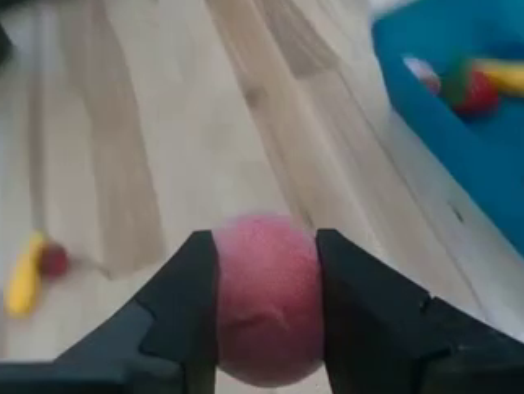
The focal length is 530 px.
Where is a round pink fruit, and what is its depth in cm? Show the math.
Position in the image: (264, 295)
Edge pixels: (266, 215), (272, 385)
Size in the image = √((272 − 266)² + (385 − 215)²) = 170 px
Physical size ≈ 3.1 cm
Depth = focal length × physical size / size in the image = 530 × 3.1 / 170 = 9.7 cm
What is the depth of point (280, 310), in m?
0.090
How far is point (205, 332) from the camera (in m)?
0.076
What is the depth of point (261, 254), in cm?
9.5
